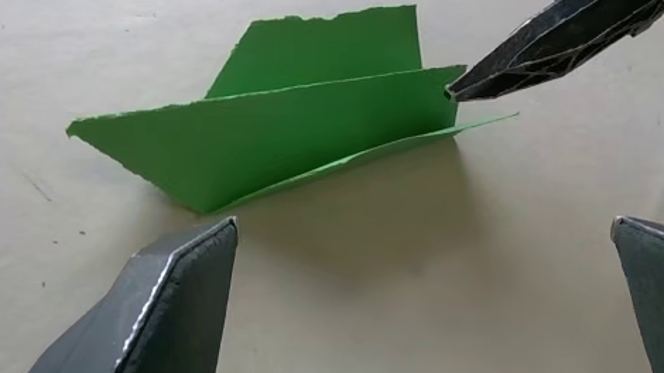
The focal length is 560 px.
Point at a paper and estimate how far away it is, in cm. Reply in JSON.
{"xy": [363, 102], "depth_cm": 18.8}
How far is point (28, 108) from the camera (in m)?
0.177
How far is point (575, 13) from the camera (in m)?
0.167
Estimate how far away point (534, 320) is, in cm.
18.8
